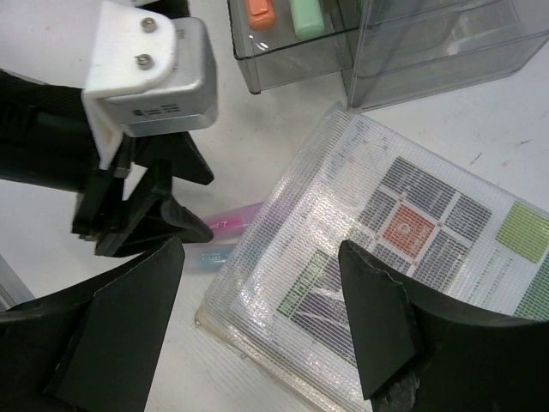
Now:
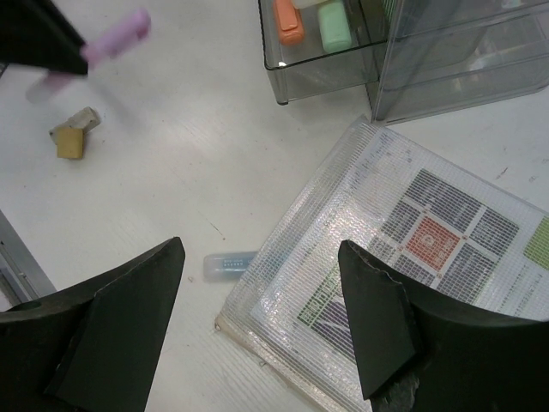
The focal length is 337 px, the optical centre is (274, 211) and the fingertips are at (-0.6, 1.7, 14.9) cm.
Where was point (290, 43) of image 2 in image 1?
[261, 28]
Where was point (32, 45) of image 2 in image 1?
out of view
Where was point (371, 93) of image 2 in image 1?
[346, 80]
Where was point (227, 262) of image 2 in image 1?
[204, 256]
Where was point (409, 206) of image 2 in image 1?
[385, 195]
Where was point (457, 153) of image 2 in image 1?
[432, 139]
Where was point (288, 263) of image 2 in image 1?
[266, 256]
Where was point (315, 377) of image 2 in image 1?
[296, 367]
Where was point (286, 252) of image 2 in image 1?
[263, 245]
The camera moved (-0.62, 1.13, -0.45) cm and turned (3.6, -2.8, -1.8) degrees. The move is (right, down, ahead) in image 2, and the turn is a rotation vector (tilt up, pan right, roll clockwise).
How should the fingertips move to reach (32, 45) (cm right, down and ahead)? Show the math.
In image 1: out of view, so can't triangulate
Estimated depth ~ 23.4 cm
Right of the camera ~ -17.1 cm
Down from the camera ~ -11.7 cm
Offset = (right, down, depth) - fingertips = (-17.1, -11.7, 23.4) - (-0.6, 1.7, 14.9) = (-16.5, -13.4, 8.5) cm
Between the fingers? no
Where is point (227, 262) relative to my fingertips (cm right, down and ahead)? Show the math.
In image 1: (204, 256)
Lens distortion: small
Corrected for the turn = (204, 256) rotated by (-3.6, 2.8, 1.8) degrees = (219, 275)
Disparity in y = 275 - 262 = 13 px
Pixels from centre = 275 - 211 = 64 px
Depth = (focal length * move down - pixels from centre * move ahead) / disparity = (337 * 1.13 - 64 * (-0.45)) / 13 = (380.81 - (-28.8)) / 13 = 409.61 / 13 = 31.5 cm
Right of the camera = (x - centre x) * depth / focal length = (227 - 274) * 31.5 / 337 = -4.4 cm
Down from the camera = (y - centre y) * depth / focal length = (262 - 211) * 31.5 / 337 = 4.8 cm
Offset = (right, down, depth) - fingertips = (-4.4, 4.8, 31.5) - (-0.6, 1.7, 14.9) = (-3.8, 3.1, 16.6) cm
Between the fingers? no
